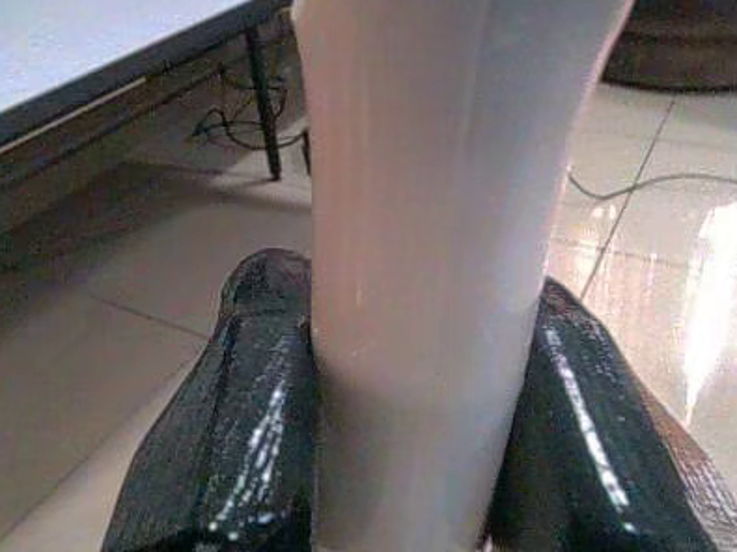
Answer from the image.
Measured in 3D, the distance from point [346, 521] to point [316, 413] is 1.3cm.
The 3D distance between point [560, 379] and point [150, 41] comes to 50.1cm.
From the look of it, point [346, 521] is 7.6cm from the camera.
